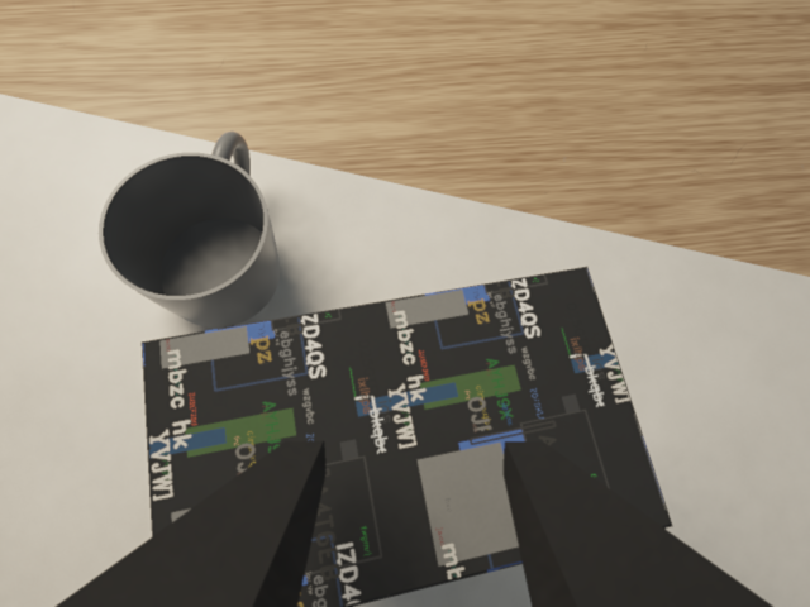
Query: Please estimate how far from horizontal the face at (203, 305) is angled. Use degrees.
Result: 87
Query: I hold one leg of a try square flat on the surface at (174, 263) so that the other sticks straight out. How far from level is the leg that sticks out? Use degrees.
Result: 90
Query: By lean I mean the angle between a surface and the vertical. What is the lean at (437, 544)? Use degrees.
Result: 90
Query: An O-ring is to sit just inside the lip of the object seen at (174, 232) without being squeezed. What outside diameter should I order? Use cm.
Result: 7.6
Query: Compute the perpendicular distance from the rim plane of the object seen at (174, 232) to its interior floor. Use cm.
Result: 6.2
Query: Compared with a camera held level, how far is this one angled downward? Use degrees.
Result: 72
